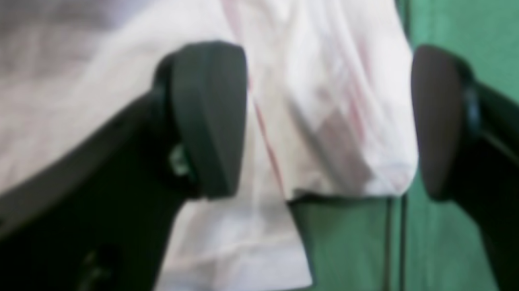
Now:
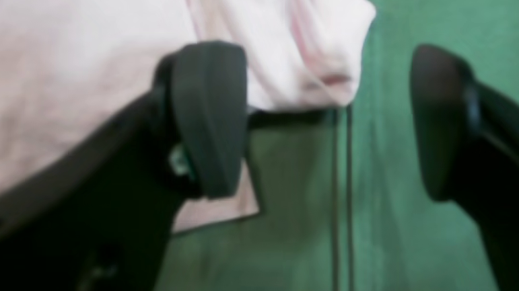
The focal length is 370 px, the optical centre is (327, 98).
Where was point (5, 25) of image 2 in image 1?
[80, 102]
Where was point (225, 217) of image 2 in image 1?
[279, 287]
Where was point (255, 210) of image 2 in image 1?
[309, 282]
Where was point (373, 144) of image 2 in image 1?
[427, 225]
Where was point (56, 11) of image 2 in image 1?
[127, 90]
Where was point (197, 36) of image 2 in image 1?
[258, 117]
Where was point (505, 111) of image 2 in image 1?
on the gripper
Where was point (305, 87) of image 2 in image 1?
[362, 171]
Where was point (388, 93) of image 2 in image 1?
hidden
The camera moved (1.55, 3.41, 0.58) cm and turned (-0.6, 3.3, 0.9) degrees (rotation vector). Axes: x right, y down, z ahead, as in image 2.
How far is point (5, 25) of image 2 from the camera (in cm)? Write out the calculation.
In image 1: (80, 102)
Lens distortion: small
Corrected for the turn = (80, 102) rotated by (0.6, -3.3, -0.9) degrees = (48, 102)
Shift in y = 102 − 25 = 77 px
Pixels from centre = 102 − 98 = 4 px
Depth = (focal length × move down − pixels from centre × move ahead) ÷ shift = (370 × 3.41 − 4 × 0.58) ÷ 77 = (1261.7 − 2.32) ÷ 77 = 1259.38 ÷ 77 = 16.4 cm
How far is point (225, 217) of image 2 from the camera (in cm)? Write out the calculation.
In image 1: (279, 287)
Lens distortion: small
Corrected for the turn = (279, 287) rotated by (0.6, -3.3, -0.9) degrees = (260, 285)
Shift in y = 285 − 217 = 68 px
Pixels from centre = 285 − 98 = 187 px
Depth = (focal length × move down − pixels from centre × move ahead) ÷ shift = (370 × 3.41 − 187 × 0.58) ÷ 68 = (1261.7 − 108.46) ÷ 68 = 1153.24 ÷ 68 = 17.0 cm
